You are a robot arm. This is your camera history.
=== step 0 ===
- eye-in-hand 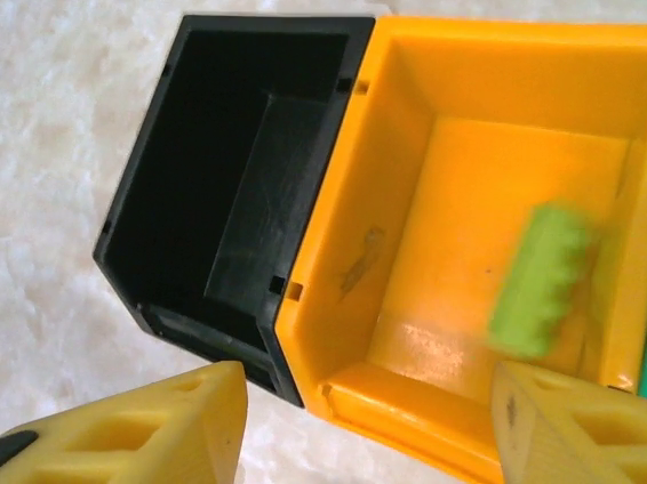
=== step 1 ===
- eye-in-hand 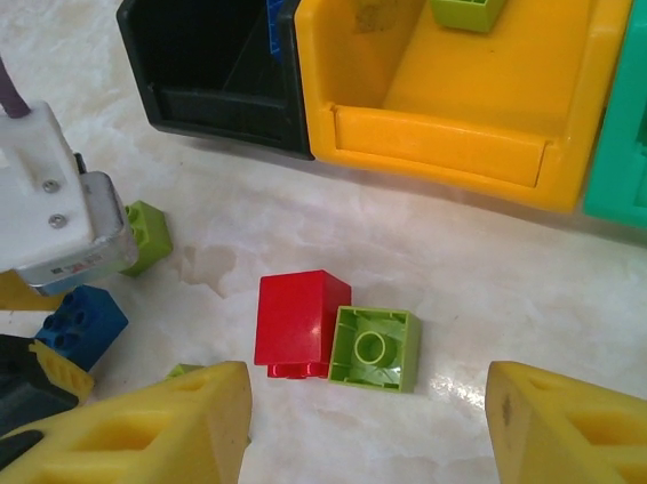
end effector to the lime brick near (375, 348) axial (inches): 3
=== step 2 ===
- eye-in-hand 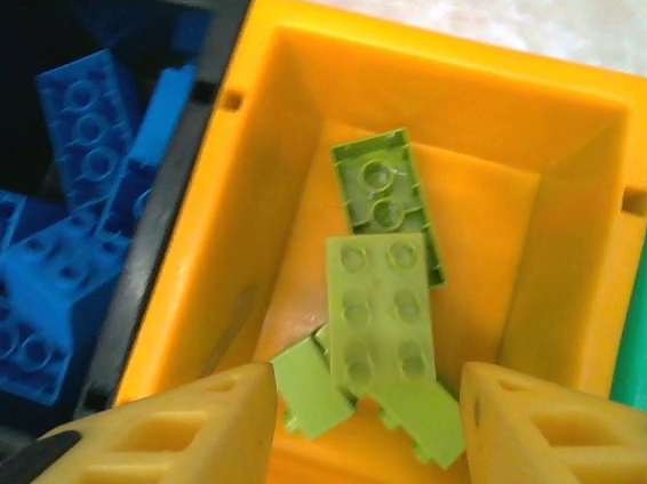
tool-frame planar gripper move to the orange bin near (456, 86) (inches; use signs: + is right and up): 1, 2
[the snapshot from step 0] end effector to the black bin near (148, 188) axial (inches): 6
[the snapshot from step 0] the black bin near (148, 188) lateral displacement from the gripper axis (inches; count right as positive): -5
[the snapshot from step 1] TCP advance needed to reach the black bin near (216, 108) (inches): 7
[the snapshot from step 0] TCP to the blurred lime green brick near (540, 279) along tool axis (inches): 4
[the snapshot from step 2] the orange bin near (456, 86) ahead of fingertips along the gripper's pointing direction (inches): 3
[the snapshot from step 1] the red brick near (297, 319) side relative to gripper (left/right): left
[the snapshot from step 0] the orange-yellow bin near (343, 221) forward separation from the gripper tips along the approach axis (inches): 4
